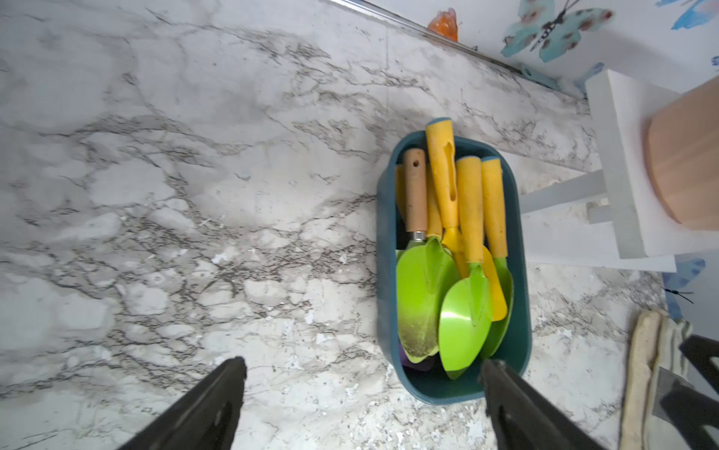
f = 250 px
larger camera distance the point at column 141, row 123 or the point at column 477, row 357: point at column 477, row 357
closer: the point at column 256, row 116 or the point at column 509, row 146: point at column 256, row 116
the point at column 186, row 425/the point at column 403, row 317 farther from lens: point at column 403, row 317
the point at column 613, row 65 depth value (meters): 0.449
distance between the point at column 613, row 65 and the point at column 141, row 123 (meters): 0.712
Euclidean distance the point at column 186, row 425 to the point at column 509, row 146 (meters): 0.464
